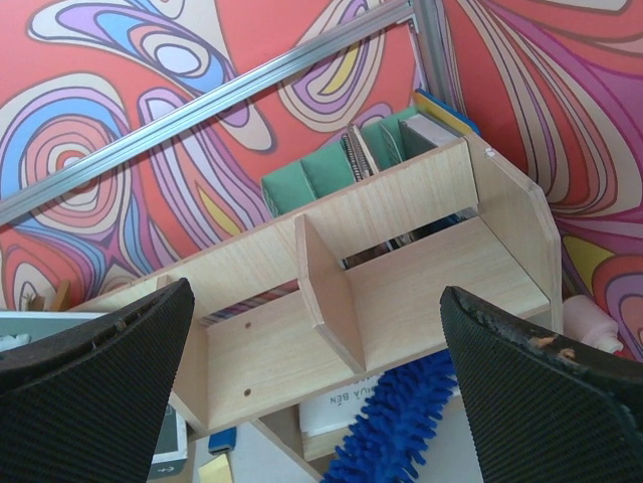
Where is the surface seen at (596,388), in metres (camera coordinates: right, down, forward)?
(0.046, 0.024, 0.066)

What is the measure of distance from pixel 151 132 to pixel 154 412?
59.0 cm

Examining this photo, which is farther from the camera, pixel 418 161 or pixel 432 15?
pixel 432 15

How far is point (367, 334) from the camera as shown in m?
0.420

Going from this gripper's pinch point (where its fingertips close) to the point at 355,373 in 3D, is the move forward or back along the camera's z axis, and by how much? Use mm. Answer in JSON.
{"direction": "forward", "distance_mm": 243}

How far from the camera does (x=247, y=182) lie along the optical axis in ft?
2.490

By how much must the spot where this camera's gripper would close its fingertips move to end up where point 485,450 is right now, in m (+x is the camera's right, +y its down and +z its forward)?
(0.048, 0.040, -0.039)

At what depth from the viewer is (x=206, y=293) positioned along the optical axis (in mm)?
477

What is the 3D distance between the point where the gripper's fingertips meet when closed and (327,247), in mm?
308

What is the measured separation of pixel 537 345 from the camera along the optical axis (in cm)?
8.7

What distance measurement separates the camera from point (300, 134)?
2.367 feet

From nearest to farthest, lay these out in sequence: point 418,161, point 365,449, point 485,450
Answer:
point 485,450 → point 365,449 → point 418,161

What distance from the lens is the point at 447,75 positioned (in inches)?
25.60

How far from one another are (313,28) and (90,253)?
1.903 ft

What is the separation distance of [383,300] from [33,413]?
0.396m

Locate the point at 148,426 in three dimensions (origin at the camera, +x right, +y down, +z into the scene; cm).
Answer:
(-4.9, 5.2, 11.3)

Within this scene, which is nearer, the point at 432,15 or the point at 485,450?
the point at 485,450

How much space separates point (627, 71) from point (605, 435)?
383 mm

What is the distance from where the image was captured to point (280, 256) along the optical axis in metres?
0.459

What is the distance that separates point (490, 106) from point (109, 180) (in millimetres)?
636

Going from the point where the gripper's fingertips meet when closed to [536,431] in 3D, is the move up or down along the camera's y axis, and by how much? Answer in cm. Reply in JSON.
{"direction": "down", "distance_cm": 2.2}

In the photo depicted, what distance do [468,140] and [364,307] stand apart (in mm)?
209

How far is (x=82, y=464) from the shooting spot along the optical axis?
0.275 ft

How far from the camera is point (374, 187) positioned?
1.378 feet

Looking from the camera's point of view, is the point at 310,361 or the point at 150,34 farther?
the point at 150,34

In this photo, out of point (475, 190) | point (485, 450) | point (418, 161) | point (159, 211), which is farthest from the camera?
point (159, 211)

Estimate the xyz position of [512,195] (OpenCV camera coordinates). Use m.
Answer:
(0.171, -0.044, 0.351)
